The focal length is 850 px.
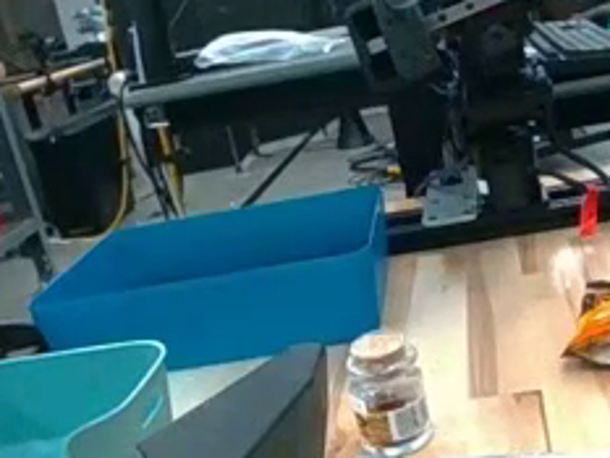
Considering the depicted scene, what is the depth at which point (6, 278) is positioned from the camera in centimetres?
389.3

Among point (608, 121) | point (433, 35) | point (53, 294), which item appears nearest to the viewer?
point (433, 35)

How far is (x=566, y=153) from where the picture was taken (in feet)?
2.62

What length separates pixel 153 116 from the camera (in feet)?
4.00

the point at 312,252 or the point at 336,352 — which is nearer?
the point at 336,352

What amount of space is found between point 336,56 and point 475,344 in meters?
0.65

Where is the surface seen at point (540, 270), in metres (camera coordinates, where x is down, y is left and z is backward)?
(0.033, -0.186, -0.652)

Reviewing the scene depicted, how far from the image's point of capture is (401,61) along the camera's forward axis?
0.58 m

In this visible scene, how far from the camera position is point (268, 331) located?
2.022 feet

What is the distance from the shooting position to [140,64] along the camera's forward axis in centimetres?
127.5

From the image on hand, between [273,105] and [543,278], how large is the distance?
598 millimetres

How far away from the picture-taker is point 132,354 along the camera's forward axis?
53.5 cm

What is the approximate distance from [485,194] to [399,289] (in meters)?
0.16

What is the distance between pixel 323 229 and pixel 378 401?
0.34 metres

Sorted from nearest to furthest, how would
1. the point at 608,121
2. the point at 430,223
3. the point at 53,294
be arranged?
the point at 53,294
the point at 430,223
the point at 608,121

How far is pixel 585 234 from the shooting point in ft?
2.31

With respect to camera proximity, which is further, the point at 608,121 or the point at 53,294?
the point at 608,121

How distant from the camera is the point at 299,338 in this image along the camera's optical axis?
61.6 centimetres

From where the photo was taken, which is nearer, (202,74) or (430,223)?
(430,223)

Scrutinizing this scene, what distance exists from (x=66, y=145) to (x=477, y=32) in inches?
177.94

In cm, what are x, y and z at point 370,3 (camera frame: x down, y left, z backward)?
(-15.3, -4.6, -57.6)

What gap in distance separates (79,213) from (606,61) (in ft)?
13.90

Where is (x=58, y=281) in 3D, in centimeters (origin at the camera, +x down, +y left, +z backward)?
(4.1, 18.8, -69.5)
